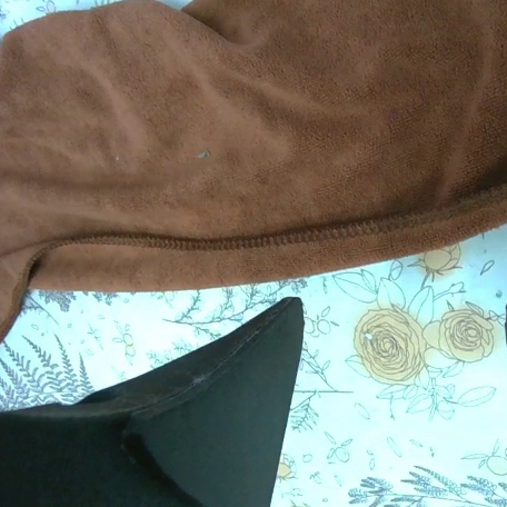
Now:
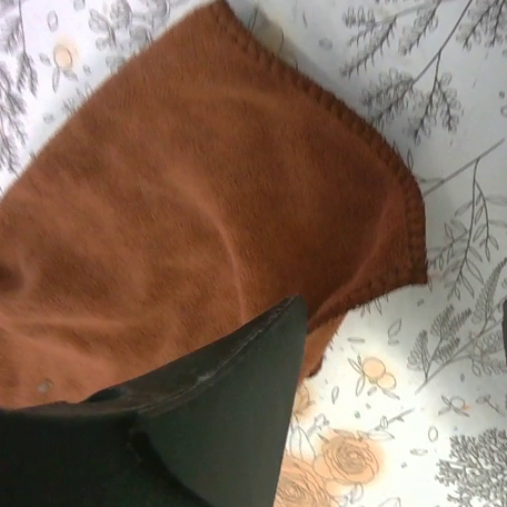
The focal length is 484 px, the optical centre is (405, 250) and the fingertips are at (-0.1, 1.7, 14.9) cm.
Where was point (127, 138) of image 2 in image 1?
out of view
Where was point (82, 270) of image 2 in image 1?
[306, 48]
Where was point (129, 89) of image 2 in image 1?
out of view
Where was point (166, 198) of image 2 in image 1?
out of view
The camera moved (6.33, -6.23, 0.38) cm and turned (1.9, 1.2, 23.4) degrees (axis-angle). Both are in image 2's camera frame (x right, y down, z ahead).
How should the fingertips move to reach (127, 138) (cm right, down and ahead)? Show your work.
Match in image 1: out of view, so can't triangulate
Estimated depth: about 18.4 cm
Right of the camera = (x - centre x) * depth / focal length = (127 - 405) * 18.4 / 484 = -10.6 cm
Down from the camera = (y - centre y) * depth / focal length = (138 - 250) * 18.4 / 484 = -4.3 cm
From the fingertips = (right, down, depth) - fingertips = (-10.6, -4.3, 18.4) - (-0.1, 1.7, 14.9) = (-10.5, -6.0, 3.5) cm
Is that point where the fingertips would close? no
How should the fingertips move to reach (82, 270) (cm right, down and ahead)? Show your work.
Match in image 1: (306, 48)
Lens distortion: small
With the camera's turn undone = (306, 48) rotated by (-1.9, -1.2, -23.4) degrees = (228, 122)
Disparity in y = 122 - 270 = -148 px
Pixels from centre = 122 - 250 = -128 px
Depth = (focal length * move down - pixels from centre * move ahead) / disparity = (484 * (-6.23) - (-128) * 0.38) / (-148) = (-3015.32 - (-48.64)) / (-148) = -2966.68 / (-148) = 20.0 cm
Right of the camera: about -13.5 cm
Down from the camera: about 0.8 cm
From the fingertips = (right, down, depth) - fingertips = (-13.5, 0.8, 20.0) - (-0.1, 1.7, 14.9) = (-13.4, -0.9, 5.1) cm
Is that point where the fingertips would close? no
